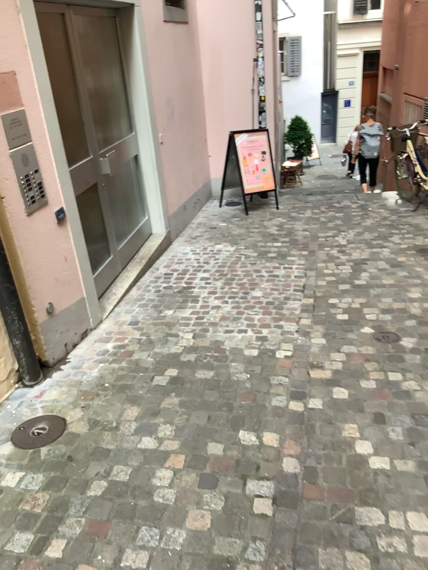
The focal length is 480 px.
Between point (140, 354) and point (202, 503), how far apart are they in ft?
4.50

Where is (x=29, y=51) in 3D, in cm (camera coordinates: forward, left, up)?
(264, 102, 126)

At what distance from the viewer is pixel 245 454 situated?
2141 millimetres

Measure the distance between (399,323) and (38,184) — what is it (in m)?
2.54

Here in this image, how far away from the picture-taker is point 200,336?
11.0 feet

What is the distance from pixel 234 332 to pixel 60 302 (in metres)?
1.20

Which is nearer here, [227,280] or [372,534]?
[372,534]

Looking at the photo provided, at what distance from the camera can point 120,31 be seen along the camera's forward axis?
4691 millimetres

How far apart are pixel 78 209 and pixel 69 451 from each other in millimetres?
2076

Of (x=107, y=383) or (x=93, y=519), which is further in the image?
(x=107, y=383)

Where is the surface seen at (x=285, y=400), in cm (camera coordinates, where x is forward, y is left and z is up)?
(253, -38, -65)

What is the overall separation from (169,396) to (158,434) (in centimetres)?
34

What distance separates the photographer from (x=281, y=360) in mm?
2941

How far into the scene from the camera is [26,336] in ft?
9.04

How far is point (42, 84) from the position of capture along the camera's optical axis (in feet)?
9.32

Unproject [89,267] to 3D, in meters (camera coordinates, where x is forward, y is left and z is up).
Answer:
(3.90, 1.01, 0.09)

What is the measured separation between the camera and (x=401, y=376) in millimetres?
2666

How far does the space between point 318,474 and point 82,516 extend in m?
0.97

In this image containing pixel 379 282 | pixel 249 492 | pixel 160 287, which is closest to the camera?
pixel 249 492

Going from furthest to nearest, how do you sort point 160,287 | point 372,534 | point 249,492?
point 160,287 > point 249,492 > point 372,534

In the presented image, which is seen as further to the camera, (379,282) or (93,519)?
(379,282)

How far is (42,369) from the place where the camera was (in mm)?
2900

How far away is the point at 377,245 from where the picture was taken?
4992 millimetres
